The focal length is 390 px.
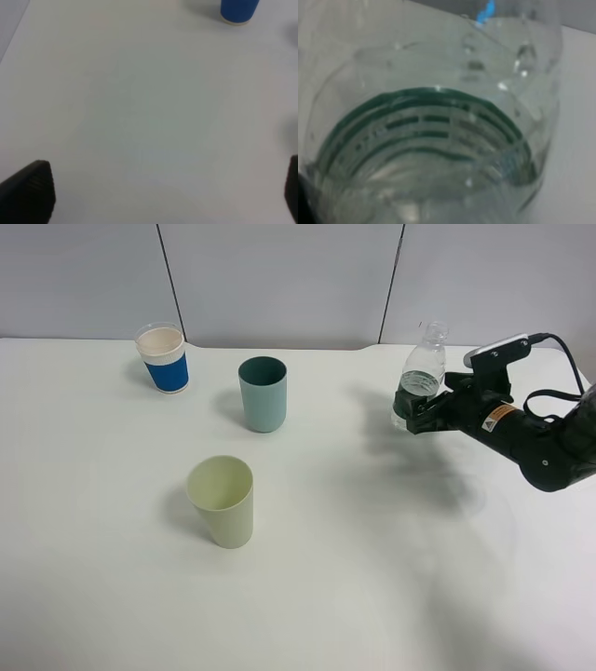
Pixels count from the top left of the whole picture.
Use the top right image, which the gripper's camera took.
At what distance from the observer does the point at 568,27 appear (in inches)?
12.43

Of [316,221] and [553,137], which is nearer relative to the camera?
[316,221]

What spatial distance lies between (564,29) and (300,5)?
0.674ft

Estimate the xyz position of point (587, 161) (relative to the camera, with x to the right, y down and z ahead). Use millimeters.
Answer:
(74, 26, 206)

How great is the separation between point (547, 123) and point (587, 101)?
0.121 ft

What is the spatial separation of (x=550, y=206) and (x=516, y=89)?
88 mm

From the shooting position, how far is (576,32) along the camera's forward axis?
1.019 ft

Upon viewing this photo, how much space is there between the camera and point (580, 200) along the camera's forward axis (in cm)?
18.8

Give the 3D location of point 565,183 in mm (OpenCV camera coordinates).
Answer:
(58, 35, 194)

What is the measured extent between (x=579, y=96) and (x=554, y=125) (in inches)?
1.38

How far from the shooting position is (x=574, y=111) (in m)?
0.236

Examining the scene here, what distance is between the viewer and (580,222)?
0.179m

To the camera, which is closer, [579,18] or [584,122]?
[584,122]

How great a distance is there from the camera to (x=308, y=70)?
0.250m

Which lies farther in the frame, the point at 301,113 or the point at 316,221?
the point at 301,113

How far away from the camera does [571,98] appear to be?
245mm

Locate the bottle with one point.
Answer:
(426, 103)

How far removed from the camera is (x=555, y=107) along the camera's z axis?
23.8cm
